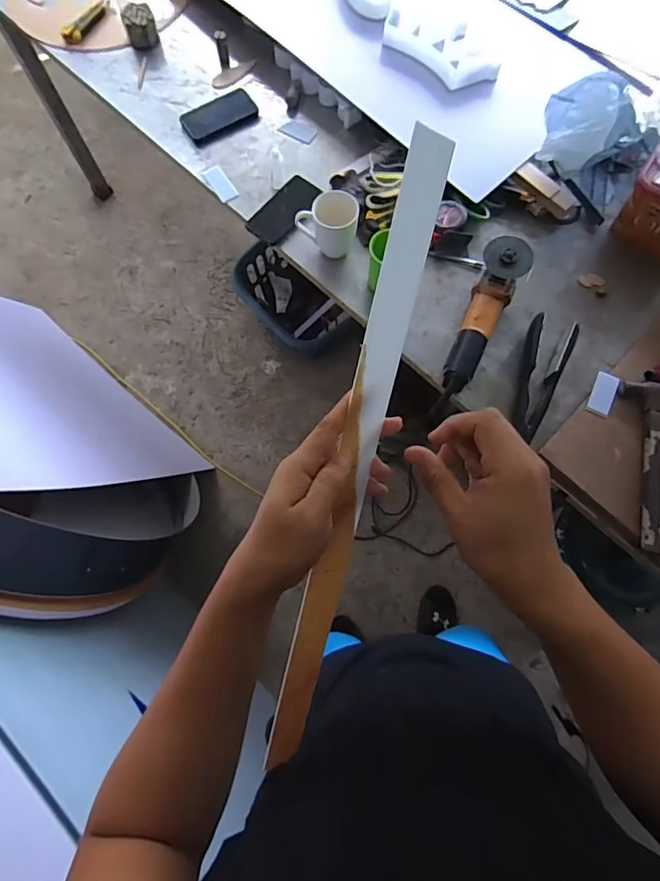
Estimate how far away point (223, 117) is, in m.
1.054
